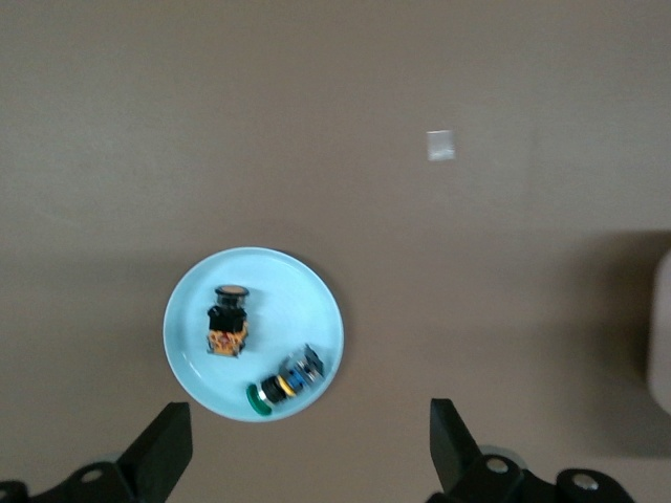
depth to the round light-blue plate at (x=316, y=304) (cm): 42.9
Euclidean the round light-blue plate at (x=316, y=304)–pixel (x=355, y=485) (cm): 21.5
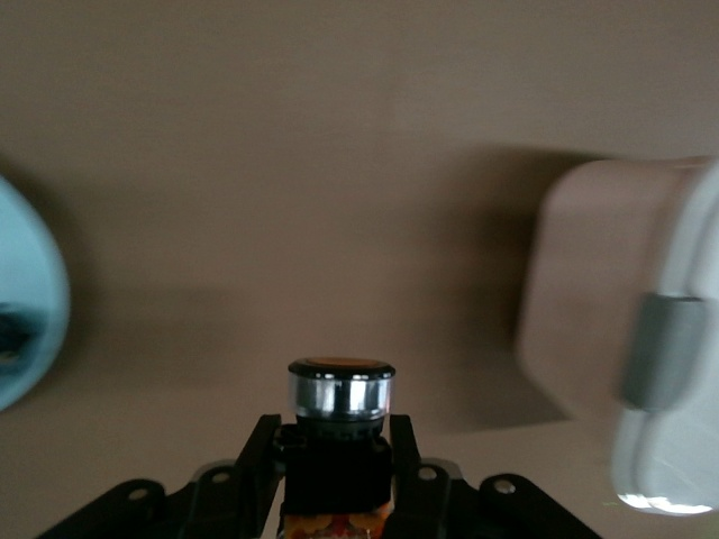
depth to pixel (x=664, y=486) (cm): 24.1
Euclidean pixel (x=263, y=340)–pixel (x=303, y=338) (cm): 3.0
